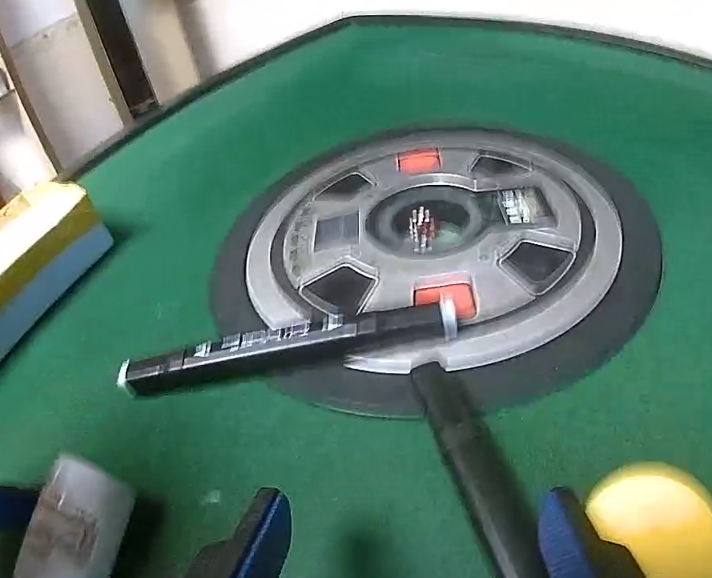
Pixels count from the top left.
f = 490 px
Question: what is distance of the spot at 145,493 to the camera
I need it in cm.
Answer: Approximately 16.3 cm.

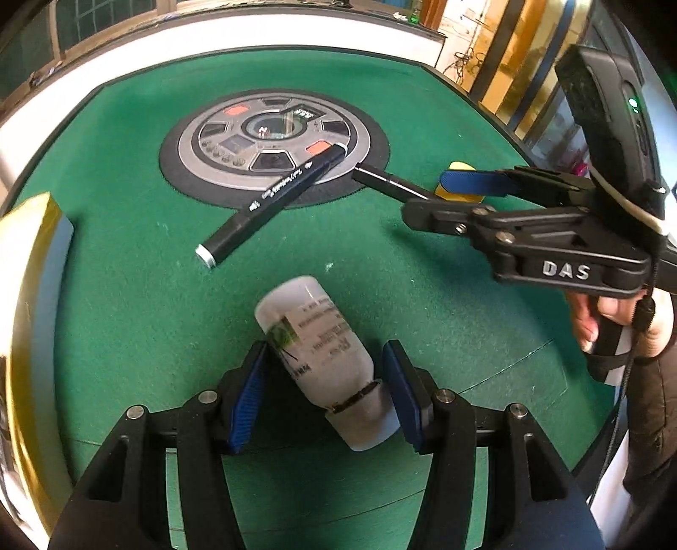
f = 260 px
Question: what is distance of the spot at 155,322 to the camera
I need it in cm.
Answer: Approximately 11.6 cm.

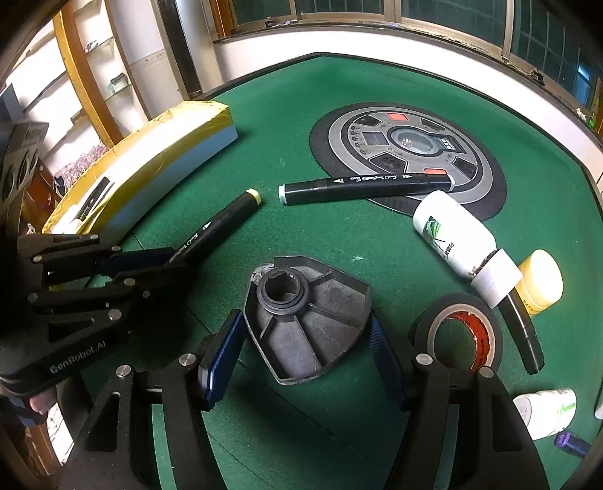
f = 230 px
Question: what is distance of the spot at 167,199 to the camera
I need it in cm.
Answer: Approximately 19.5 cm.

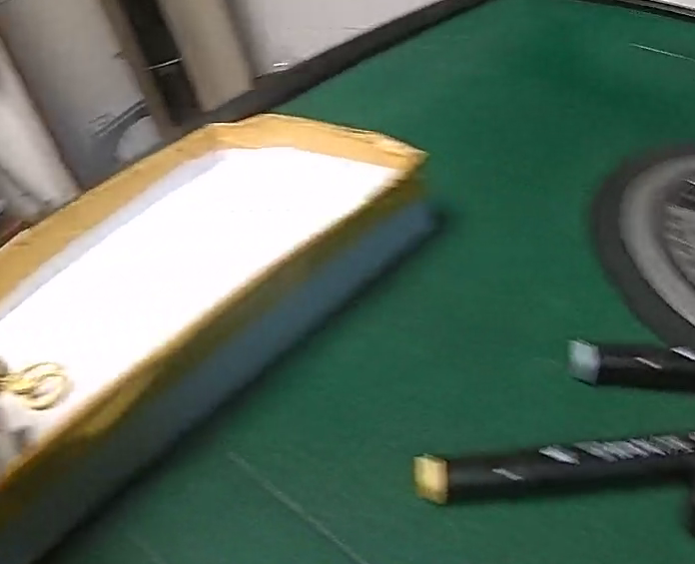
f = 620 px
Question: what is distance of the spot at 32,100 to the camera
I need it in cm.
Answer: Approximately 157.8 cm.

